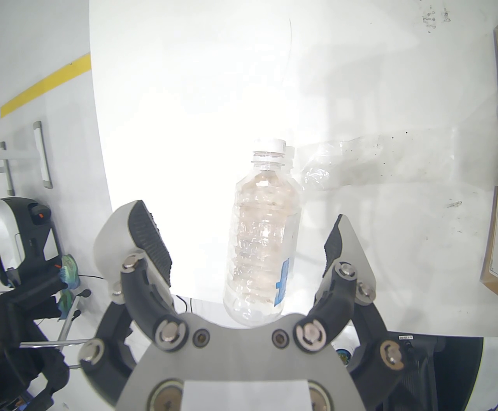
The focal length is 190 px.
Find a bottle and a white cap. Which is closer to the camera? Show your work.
Bottle: pixel (267, 209), depth ≈ 19.3 cm
White cap: pixel (272, 144), depth ≈ 17.2 cm
Compare the depths: 17.2 < 19.3
Closer: white cap
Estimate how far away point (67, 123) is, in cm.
111.9
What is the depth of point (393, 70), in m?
0.15
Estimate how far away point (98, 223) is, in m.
1.22
